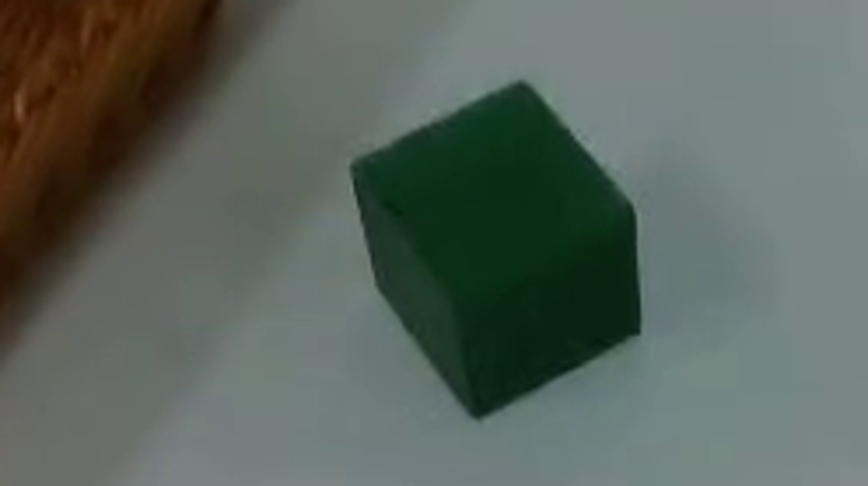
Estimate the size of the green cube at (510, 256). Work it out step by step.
Real size ≈ 6.6 cm
Opposite edges: (439, 121), (569, 368)
Apparent size = √((569 - 439)² + (368 - 121)²) = 279 px
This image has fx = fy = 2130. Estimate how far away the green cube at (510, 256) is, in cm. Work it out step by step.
Distance from the camera = focal length × real size / apparent size = 2130 × 6.6 / 279 = 50.4 cm
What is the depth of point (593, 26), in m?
0.585
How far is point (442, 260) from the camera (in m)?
0.479
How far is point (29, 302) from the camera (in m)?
0.537
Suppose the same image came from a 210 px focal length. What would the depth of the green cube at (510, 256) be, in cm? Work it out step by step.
Distance from the camera = focal length × real size / apparent size = 210 × 6.6 / 279 = 5.0 cm
